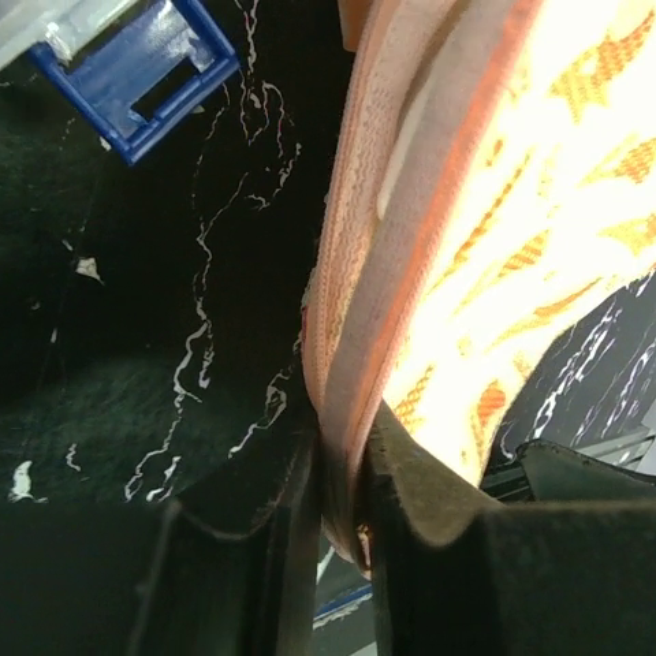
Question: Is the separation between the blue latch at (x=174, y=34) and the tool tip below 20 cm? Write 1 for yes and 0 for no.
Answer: 1

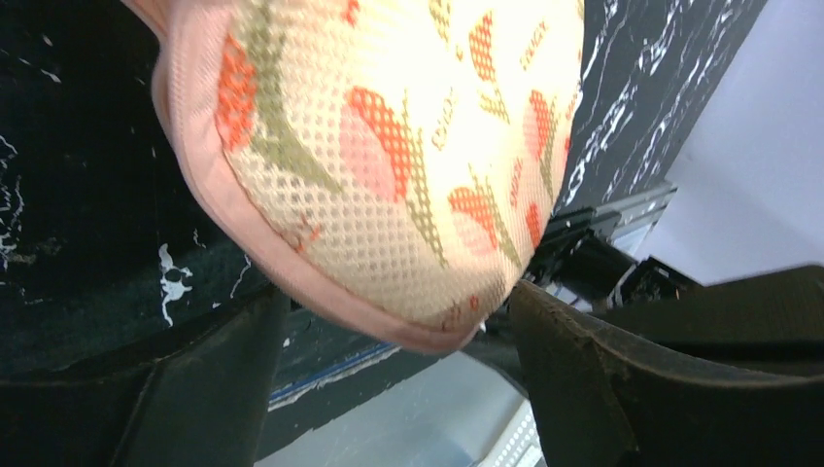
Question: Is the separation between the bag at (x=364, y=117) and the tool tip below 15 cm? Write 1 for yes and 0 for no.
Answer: 1

